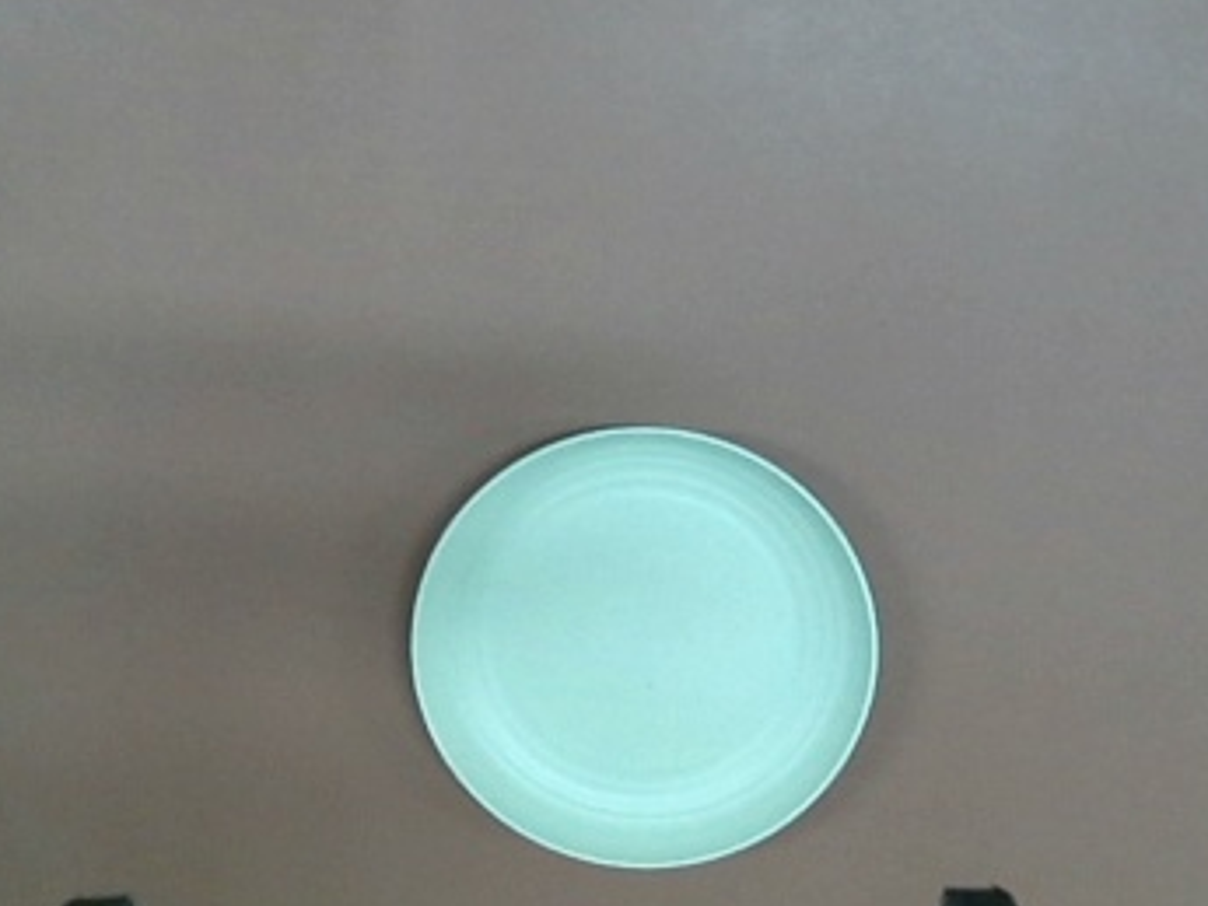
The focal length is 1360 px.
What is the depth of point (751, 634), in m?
0.660
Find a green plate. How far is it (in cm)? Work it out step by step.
Location: (642, 610)
Endpoints: (414, 647), (877, 647)
Size in the image = 877 - 414 = 463 px
True size ≈ 22.2 cm
Distance = focal length × true size / size in the image = 1360 × 22.2 / 463 = 65.2 cm
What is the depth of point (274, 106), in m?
0.625
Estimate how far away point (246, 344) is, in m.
0.648
